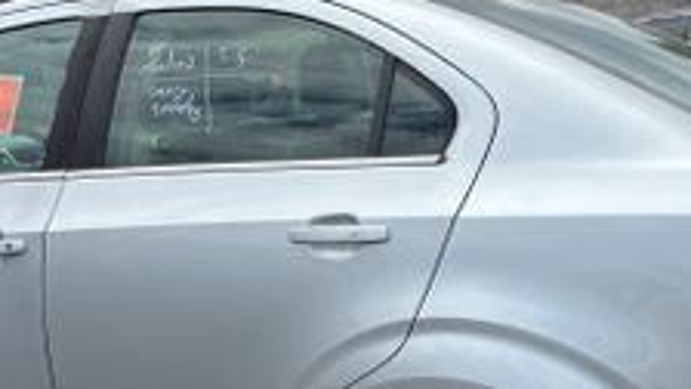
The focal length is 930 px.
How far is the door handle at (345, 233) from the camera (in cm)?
174.4
